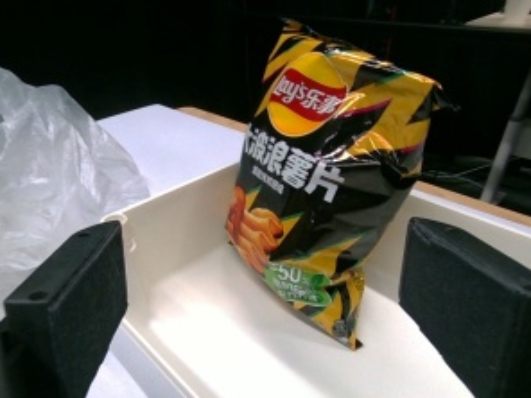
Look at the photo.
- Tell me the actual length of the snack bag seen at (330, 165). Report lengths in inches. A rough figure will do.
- I'd put the snack bag seen at (330, 165) at 7in.
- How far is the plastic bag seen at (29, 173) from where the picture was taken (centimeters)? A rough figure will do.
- The plastic bag seen at (29, 173) sits about 32cm away.
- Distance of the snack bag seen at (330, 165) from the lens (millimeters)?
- Close to 240mm.
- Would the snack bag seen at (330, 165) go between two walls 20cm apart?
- Yes
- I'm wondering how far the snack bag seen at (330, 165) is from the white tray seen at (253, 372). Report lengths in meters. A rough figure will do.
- Estimated: 0.15m.
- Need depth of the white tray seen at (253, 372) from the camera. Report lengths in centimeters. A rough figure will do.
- 27cm or so.
